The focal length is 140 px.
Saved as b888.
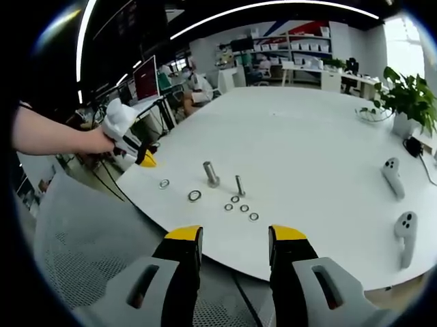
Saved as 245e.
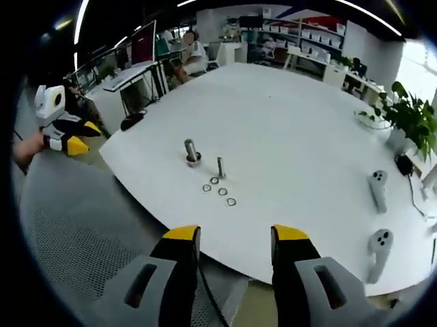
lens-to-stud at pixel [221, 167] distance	11 inches
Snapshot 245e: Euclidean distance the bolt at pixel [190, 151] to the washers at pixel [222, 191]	4 inches
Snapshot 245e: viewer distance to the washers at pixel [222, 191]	12 inches
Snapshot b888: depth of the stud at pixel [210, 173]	13 inches
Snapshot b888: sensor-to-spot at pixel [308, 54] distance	124 inches
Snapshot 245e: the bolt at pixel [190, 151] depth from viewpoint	12 inches
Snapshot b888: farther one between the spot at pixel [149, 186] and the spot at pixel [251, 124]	the spot at pixel [251, 124]
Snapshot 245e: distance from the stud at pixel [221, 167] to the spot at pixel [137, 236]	9 inches
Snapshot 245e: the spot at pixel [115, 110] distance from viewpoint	61 inches
